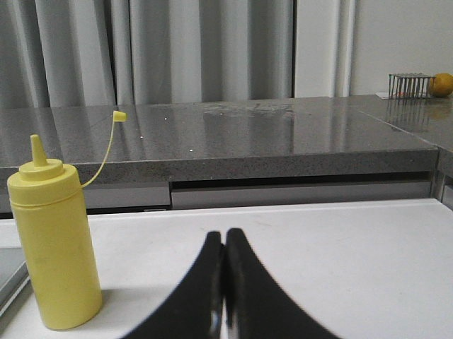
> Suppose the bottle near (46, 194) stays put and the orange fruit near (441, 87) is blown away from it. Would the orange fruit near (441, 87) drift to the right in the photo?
yes
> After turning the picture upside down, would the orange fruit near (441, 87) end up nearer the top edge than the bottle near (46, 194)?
no
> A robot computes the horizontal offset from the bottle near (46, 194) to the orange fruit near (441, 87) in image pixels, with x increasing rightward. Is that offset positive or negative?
positive
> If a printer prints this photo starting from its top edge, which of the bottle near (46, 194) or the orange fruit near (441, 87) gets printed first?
the orange fruit
